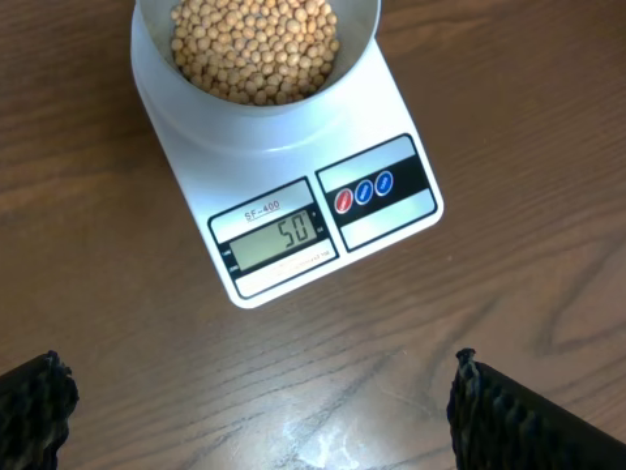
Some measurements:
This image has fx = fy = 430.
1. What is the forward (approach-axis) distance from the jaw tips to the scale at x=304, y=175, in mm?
182 mm more.
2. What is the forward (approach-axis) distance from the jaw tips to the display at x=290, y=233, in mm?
167 mm more.
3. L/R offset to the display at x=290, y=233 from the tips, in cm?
From here, 1.5 cm right.
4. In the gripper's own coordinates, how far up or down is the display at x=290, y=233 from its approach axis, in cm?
Shift 4.2 cm down.
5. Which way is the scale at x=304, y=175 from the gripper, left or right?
Confirmed: right.
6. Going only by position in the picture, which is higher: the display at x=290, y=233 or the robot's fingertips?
In the picture, the display at x=290, y=233 appears higher than the robot's fingertips.
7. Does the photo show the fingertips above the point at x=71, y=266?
No.
